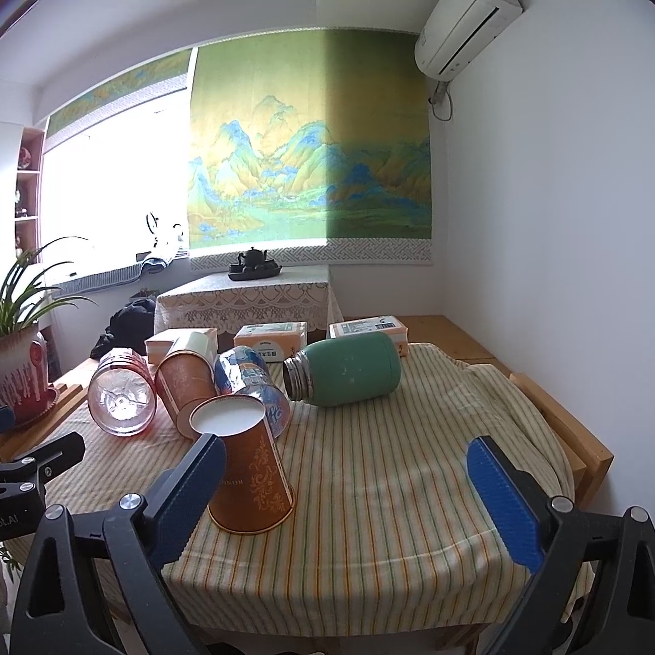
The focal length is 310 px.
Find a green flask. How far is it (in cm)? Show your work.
Pixel: (358, 367)
Edge pixels: (334, 338), (348, 402)
Span in the image = √((348 − 334)² + (402 − 338)²) = 66 px
Physical span ≈ 7.2 cm
Depth = focal length × physical span / span in the image = 310 × 7.2 / 66 = 33.8 cm
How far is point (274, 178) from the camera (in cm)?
155.4
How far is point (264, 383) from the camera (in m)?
0.278
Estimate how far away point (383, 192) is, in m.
1.620
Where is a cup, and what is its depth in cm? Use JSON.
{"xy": [252, 499], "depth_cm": 18.2}
